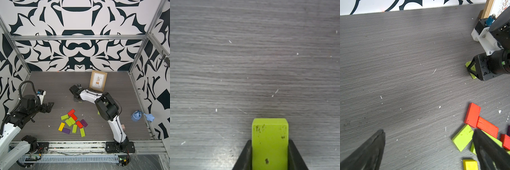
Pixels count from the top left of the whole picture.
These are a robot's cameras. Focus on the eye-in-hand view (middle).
- does the spot at (x=171, y=146) sit closer to the lens than the lime block at (x=269, y=146) does
1) No
2) Yes
- 1) No
- Estimate the real-world distance between the spot at (x=237, y=45) and the lime block at (x=269, y=146).
1) 16.6cm
2) 8.8cm
3) 31.3cm
- 2) 8.8cm
- What distance is the spot at (x=258, y=15) from the camera at?
1) 5.0cm
2) 10.1cm
- 2) 10.1cm
- Estimate how far the spot at (x=248, y=31) lies from the spot at (x=326, y=151) in the physical scene.
1) 71.5cm
2) 40.6cm
3) 13.1cm
4) 23.0cm
- 3) 13.1cm
- The spot at (x=244, y=81) from the spot at (x=214, y=155), distance?
1) 7.1cm
2) 4.0cm
- 1) 7.1cm
